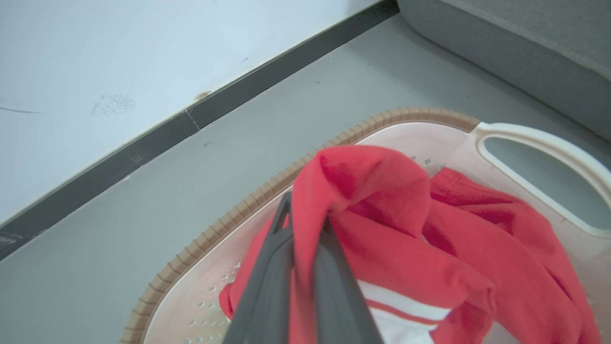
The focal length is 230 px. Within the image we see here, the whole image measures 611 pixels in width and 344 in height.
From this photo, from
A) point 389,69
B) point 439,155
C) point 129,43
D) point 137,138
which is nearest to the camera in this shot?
point 439,155

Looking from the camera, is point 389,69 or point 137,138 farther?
point 389,69

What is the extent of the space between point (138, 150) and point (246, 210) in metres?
0.301

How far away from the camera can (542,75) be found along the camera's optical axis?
280 mm

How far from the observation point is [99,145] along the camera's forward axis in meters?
0.316

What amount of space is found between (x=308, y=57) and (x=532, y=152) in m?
0.396

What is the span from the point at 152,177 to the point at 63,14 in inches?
8.77

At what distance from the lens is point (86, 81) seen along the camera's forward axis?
25.7 cm

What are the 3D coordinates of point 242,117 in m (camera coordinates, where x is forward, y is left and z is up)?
(0.405, 0.110, 0.085)

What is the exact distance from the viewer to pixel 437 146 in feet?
0.610

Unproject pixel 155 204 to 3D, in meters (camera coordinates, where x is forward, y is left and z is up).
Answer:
(0.331, 0.217, -0.054)

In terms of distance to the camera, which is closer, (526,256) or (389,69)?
(526,256)

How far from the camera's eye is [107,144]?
1.058 feet

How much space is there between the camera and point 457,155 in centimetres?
17.9

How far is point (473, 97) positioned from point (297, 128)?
0.301m

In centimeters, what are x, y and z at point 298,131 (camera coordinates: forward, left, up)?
(38.1, 1.3, 5.7)

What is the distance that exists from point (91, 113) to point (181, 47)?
0.141 metres

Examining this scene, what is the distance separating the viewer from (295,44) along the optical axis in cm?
41.4

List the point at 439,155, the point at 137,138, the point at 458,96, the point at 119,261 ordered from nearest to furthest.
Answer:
the point at 439,155
the point at 119,261
the point at 137,138
the point at 458,96

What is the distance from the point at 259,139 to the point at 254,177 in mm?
69

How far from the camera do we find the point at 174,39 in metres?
0.288

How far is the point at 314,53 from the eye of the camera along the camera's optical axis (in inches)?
17.80

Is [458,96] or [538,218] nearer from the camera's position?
[538,218]
